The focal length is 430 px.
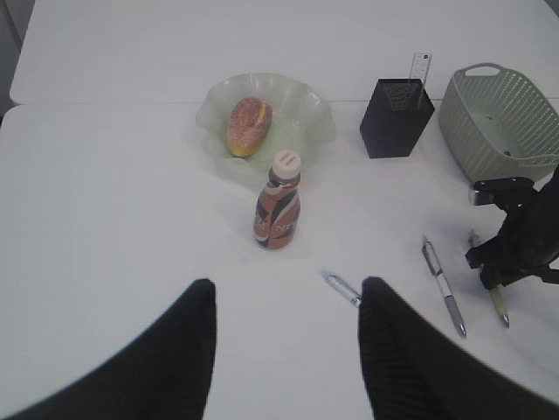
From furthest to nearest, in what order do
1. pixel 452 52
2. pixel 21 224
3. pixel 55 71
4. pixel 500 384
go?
pixel 452 52 → pixel 55 71 → pixel 21 224 → pixel 500 384

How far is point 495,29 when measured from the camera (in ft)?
3.227

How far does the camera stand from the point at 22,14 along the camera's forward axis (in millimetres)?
1201

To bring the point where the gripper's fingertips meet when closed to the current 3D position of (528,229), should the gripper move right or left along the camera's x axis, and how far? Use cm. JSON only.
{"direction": "right", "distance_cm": 26.9}

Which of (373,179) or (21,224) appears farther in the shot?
(373,179)

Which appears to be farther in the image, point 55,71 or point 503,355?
point 55,71

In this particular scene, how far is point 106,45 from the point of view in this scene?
31.78 inches

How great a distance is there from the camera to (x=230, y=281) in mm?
565

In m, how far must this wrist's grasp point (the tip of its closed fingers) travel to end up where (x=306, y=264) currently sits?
0.476

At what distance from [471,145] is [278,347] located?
1.413ft

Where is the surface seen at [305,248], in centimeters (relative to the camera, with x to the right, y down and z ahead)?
(3.5, 7.3, 60.6)

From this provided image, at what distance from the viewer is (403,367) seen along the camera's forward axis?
0.083m

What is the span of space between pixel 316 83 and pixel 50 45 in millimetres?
491

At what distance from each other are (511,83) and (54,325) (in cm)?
80.4

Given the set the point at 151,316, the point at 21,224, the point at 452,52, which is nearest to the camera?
the point at 151,316

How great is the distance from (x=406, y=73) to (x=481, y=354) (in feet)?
1.772

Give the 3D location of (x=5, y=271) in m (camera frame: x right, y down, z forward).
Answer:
(-0.342, 0.094, 0.540)

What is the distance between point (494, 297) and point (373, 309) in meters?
0.568

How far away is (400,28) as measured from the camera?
3.104ft

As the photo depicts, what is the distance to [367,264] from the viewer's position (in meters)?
0.602

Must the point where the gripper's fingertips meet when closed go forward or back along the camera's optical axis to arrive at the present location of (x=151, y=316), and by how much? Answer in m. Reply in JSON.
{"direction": "forward", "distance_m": 0.408}

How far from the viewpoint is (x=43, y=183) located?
0.619m

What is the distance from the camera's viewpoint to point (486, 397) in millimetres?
66

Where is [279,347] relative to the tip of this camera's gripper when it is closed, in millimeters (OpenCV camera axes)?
(-4, 152, 403)

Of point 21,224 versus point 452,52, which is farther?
point 452,52

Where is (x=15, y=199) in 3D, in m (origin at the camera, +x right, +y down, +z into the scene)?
(-0.366, 0.005, 0.599)

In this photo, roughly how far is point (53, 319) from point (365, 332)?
508mm
